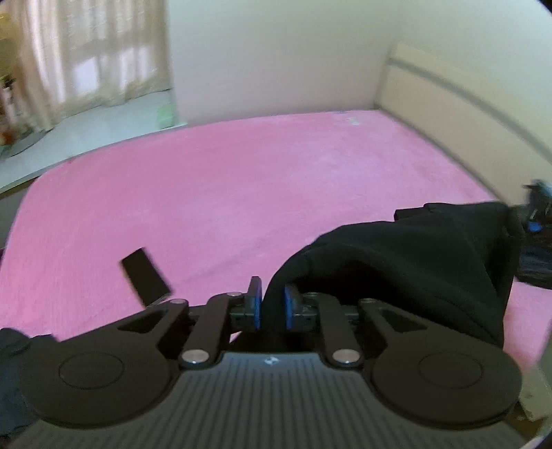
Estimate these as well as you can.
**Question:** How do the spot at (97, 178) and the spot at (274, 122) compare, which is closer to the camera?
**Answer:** The spot at (97, 178), it seems.

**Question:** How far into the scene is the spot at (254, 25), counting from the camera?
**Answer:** The camera is 35.1 in from the spot at (254, 25).

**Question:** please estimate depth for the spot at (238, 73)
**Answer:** The camera is 40.8 in from the spot at (238, 73).

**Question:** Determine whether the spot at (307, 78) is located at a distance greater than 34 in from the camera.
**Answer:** yep

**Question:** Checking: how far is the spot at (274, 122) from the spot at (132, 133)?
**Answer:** The distance is about 27.3 in.

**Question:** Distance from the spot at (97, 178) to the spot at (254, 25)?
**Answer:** ~35.4 in

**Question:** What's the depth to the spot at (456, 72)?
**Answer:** The camera is 35.7 in from the spot at (456, 72).

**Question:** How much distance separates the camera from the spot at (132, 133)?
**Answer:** I'd estimate 43.7 in.

